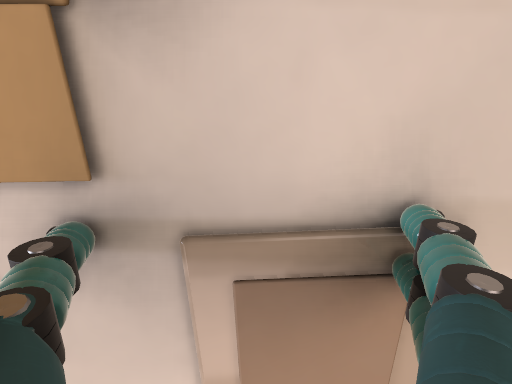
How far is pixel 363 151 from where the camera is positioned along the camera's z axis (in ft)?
0.390

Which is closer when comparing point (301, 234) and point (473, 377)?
point (473, 377)

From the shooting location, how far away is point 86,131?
0.368 ft

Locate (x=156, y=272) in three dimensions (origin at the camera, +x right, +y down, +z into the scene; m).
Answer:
(-0.048, 0.039, 0.139)

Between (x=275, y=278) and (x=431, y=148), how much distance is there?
8.8 cm

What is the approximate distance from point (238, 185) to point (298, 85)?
0.152 feet

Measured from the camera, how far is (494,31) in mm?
103

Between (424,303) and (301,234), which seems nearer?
(424,303)

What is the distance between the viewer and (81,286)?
141 mm

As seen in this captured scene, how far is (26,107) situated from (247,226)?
94mm

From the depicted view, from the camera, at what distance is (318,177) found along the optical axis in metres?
0.123

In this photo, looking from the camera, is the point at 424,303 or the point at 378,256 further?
the point at 378,256

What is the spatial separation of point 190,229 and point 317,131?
0.070m

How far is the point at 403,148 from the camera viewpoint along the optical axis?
119 millimetres

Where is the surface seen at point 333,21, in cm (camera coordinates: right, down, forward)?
(2.7, -5.9, 10.0)

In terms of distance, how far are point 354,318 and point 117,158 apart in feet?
0.434

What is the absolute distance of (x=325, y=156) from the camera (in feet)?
0.391

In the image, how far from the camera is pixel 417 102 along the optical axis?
0.112m

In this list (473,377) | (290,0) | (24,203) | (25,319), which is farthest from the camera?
(24,203)

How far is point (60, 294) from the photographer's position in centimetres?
8.5

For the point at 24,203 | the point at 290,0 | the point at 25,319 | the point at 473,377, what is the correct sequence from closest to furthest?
the point at 473,377 < the point at 25,319 < the point at 290,0 < the point at 24,203

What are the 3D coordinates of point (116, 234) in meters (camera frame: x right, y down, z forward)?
(-0.063, 0.019, 0.130)
